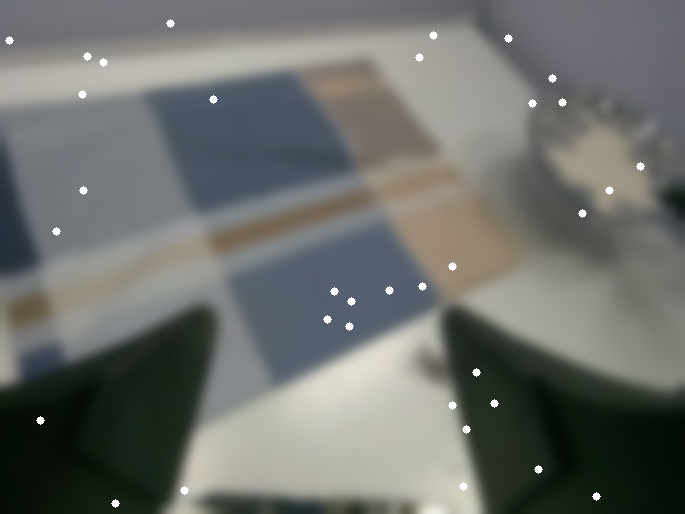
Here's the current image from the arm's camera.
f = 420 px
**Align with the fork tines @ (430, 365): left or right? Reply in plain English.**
Should be right.

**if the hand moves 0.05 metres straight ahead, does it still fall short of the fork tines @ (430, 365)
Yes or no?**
Yes

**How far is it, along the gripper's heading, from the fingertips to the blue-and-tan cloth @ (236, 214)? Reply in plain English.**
Approximately 0.250 metres.

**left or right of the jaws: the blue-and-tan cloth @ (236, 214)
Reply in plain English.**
I'd say left.

